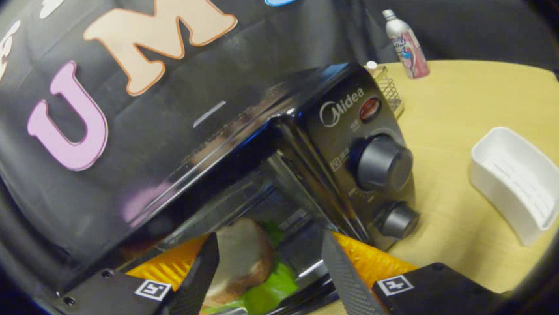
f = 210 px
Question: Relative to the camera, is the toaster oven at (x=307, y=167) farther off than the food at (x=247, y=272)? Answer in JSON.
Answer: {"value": false}

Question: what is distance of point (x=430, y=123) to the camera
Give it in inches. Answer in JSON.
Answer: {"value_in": 10.7}

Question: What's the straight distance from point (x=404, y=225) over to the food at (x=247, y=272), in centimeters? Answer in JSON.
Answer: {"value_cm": 11.5}

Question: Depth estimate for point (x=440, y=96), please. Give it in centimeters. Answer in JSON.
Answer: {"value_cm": 29.8}

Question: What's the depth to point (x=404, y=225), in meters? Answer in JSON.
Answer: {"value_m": 0.123}

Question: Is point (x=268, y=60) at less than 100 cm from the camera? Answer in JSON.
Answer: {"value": true}

